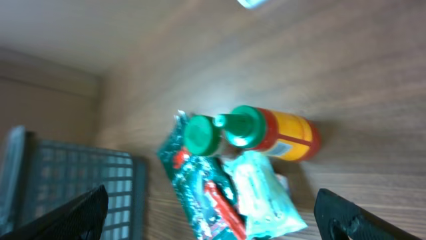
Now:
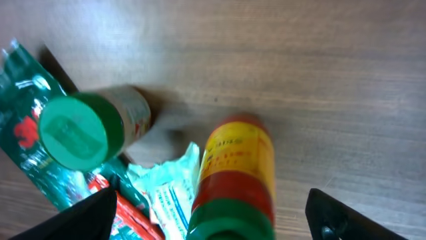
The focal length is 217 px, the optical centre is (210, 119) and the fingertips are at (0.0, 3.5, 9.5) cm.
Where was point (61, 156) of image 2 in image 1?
[190, 147]
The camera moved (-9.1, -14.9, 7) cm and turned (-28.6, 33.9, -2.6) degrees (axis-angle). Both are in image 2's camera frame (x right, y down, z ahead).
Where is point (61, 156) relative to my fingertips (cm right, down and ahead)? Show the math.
Match in image 1: (190, 147)
Lens distortion: small
Without the rotation = (190, 147) rotated by (28.6, -33.9, 2.6) degrees = (22, 17)
Disparity in y = 17 − 156 = -139 px
Pixels from centre = 17 − 119 = -102 px
Depth = (focal length × move down − pixels from centre × move ahead) ÷ disparity = (217 × (-14.9) − (-102) × 7) ÷ (-139) = (-3233.3 − (-714)) ÷ (-139) = -2519.3 ÷ (-139) = 18.1 cm
Right of the camera ≈ -12.6 cm
Down from the camera ≈ 3.1 cm
Offset = (right, down, depth) − fingertips = (-12.6, 3.1, 18.1) − (0.0, 3.5, 9.5) = (-12.6, -0.4, 8.6) cm
If I closed now, would that point be between the fingertips? no
